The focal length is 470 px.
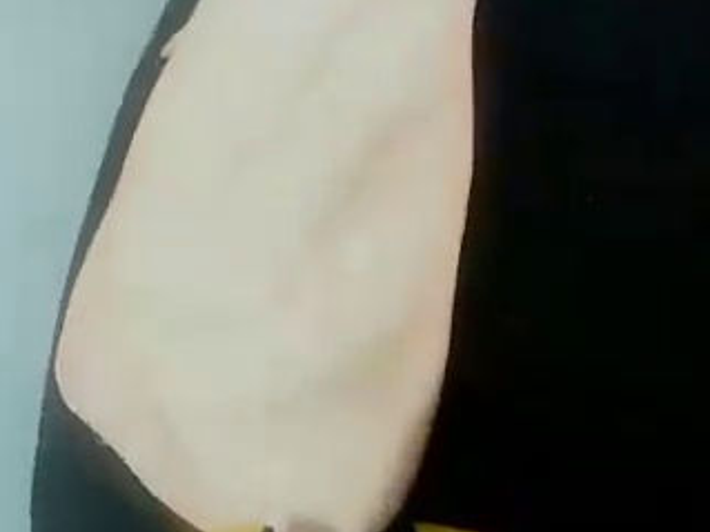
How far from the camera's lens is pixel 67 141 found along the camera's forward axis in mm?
571

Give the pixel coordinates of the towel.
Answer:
(292, 208)

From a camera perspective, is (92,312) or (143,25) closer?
(92,312)

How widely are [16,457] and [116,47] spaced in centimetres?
62.6

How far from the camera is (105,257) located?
315mm

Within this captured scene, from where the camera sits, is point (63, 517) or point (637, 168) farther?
point (63, 517)

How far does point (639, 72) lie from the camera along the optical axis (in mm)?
92

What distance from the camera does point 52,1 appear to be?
0.532m

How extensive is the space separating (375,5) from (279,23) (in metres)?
0.084

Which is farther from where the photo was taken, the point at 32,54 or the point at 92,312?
the point at 32,54

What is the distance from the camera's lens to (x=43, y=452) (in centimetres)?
45.5

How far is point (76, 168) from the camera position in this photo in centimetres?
58.1

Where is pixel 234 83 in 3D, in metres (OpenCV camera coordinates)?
(-0.071, -0.111, 0.261)

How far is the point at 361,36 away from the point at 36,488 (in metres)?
0.624

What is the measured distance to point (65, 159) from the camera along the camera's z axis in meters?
0.568

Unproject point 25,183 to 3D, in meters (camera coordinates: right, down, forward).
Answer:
(-0.448, -0.127, 0.525)

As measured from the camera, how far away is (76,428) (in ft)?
1.133

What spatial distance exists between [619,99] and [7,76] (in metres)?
0.723
